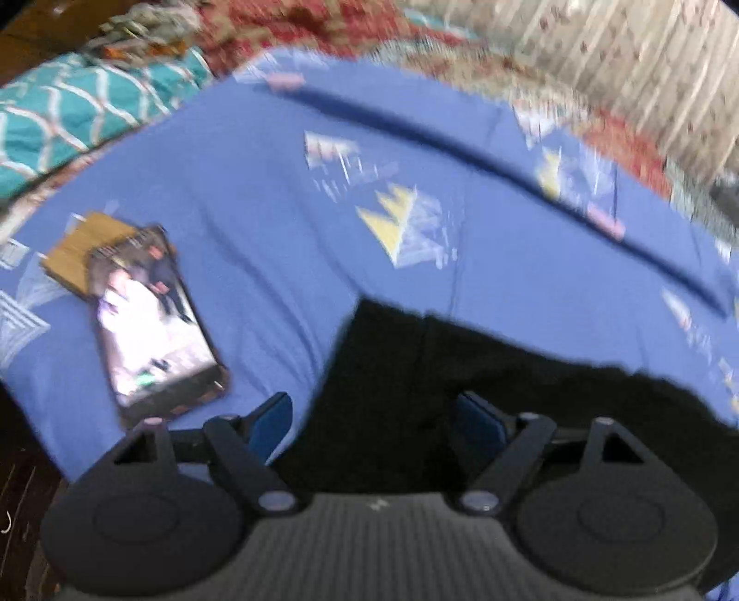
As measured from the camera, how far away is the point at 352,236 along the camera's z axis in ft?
0.946

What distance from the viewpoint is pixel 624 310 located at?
1.169 ft

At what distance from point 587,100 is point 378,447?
1067mm

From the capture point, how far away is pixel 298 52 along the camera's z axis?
20.61 inches

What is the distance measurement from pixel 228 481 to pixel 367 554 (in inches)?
1.47

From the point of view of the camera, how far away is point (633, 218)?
45.8cm

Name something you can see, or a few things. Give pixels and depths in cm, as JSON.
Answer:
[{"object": "blue bed sheet", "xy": [277, 208], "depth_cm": 29.0}, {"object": "black pants", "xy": [392, 385], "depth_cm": 19.8}]

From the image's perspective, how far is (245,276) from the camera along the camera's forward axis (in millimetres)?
235

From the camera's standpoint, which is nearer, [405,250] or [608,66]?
[405,250]

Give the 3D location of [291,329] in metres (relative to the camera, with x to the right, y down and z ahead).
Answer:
(-0.056, 0.008, 0.218)

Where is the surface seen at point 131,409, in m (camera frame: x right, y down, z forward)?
(-0.143, 0.053, 0.157)

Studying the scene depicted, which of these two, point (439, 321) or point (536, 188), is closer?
point (439, 321)

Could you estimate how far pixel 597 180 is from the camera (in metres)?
0.473

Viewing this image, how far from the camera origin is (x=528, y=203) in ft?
1.477

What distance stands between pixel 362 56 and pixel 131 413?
2.348 ft

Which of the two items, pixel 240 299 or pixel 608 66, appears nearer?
pixel 240 299

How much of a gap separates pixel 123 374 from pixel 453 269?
0.273 metres

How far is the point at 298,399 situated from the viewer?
194 millimetres
